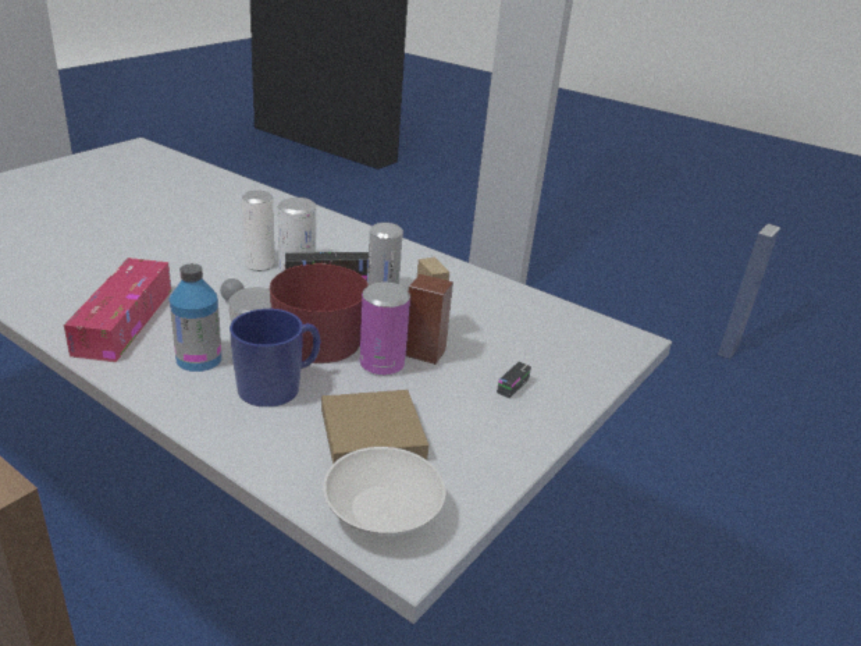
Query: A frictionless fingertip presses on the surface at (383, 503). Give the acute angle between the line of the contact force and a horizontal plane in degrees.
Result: 90 degrees
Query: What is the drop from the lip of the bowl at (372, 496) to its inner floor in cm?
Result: 3.3 centimetres
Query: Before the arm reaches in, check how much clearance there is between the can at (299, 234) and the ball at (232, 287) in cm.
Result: 10.8 centimetres
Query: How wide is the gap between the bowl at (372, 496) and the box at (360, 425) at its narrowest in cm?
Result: 1.3 centimetres
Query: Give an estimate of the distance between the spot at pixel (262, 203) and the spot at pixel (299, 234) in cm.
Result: 8.1 centimetres
